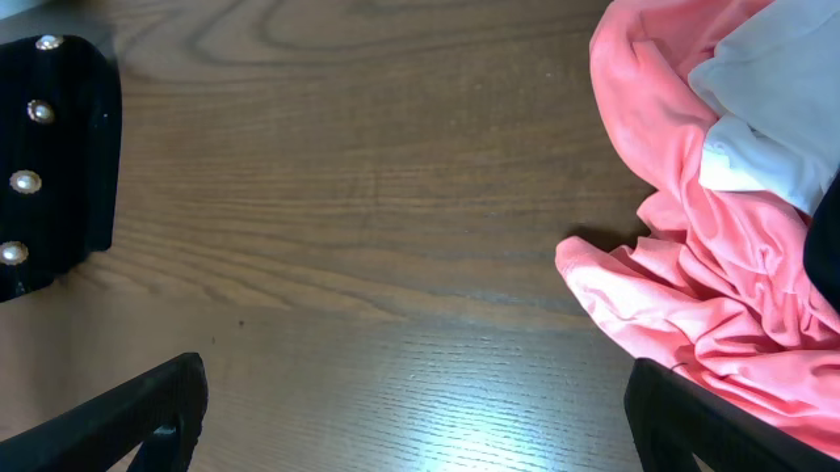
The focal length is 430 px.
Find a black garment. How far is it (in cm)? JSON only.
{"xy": [57, 220], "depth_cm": 42.9}
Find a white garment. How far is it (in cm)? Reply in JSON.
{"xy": [768, 80], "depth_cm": 19.4}
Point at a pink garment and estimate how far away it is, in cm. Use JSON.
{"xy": [704, 300], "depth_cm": 21.6}
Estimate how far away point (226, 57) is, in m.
0.40
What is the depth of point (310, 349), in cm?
34.0
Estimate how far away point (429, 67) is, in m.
0.31
